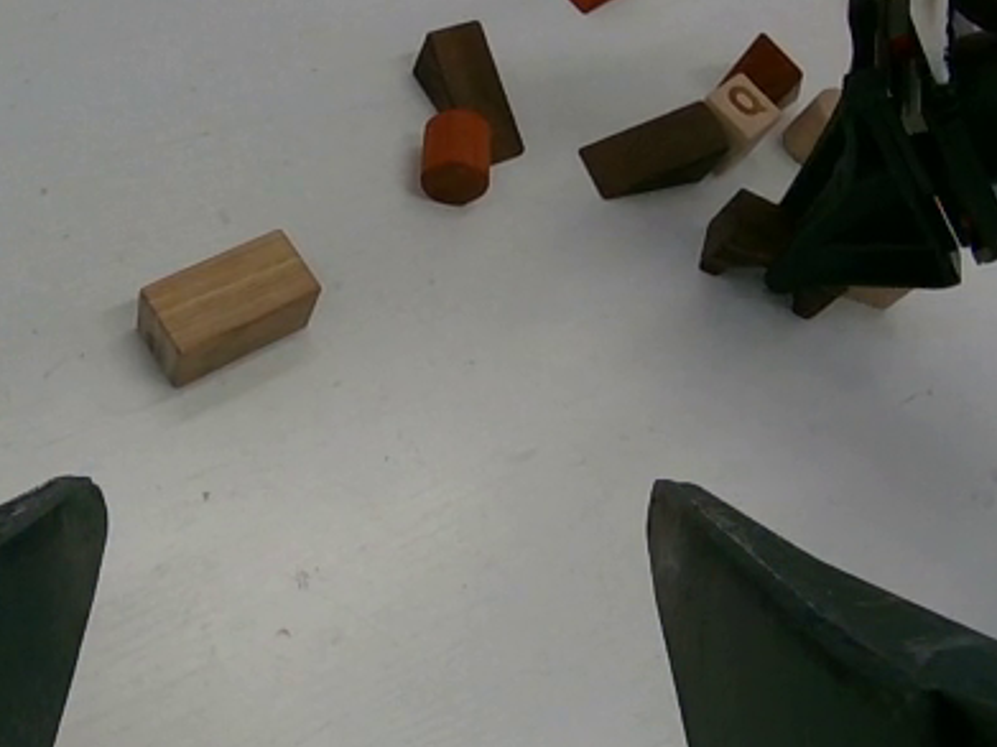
In image pixels, stepping by dx = x of the tan block at (212, 314) minus x of the dark brown block at (457, 72) moves you which way, left or right?
(A) right
(B) left

B

Looking from the bottom of the picture upward, is the tan block at (212, 314) seen later than the dark brown block at (457, 72)?
(A) no
(B) yes

A

Would a robot that believes the tan block at (212, 314) is further left than the dark brown block at (457, 72) in this view be mistaken?
(A) no
(B) yes

A

